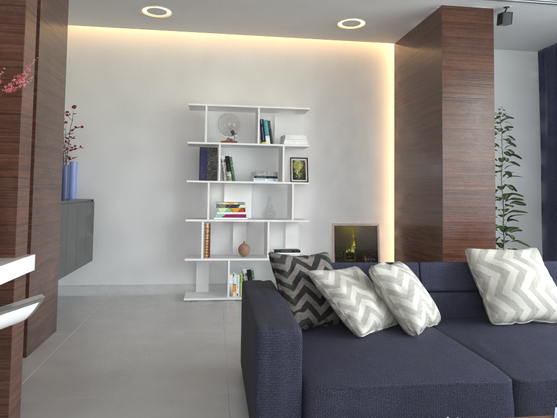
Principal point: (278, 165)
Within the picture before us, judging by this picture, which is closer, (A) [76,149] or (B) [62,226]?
(B) [62,226]

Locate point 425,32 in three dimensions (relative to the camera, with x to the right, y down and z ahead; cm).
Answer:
(129, -118, 424)

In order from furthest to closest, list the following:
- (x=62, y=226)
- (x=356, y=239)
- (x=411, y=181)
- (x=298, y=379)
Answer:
(x=356, y=239), (x=411, y=181), (x=62, y=226), (x=298, y=379)

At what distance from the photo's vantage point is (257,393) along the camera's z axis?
178cm

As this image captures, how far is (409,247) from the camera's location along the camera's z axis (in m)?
4.47

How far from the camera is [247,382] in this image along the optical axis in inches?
85.7

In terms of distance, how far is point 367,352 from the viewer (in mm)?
2060

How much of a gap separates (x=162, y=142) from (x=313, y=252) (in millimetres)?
1868

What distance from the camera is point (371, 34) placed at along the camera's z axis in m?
4.69

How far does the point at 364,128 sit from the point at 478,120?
1.31m

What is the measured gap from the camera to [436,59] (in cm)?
400

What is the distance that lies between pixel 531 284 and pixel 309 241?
2498mm

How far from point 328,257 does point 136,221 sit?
2.57m

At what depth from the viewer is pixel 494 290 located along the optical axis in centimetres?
260

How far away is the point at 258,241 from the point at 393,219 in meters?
1.42

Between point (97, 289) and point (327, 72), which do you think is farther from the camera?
point (327, 72)

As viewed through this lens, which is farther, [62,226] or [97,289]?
[97,289]

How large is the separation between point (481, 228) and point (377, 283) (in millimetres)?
1828

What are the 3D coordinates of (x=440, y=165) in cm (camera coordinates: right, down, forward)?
(131, 0, 390)

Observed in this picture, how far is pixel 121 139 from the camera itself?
15.3 feet

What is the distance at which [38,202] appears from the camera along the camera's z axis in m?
3.01

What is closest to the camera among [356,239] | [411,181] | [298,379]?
[298,379]

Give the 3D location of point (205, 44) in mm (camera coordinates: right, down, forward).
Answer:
(-735, -1222, 4825)
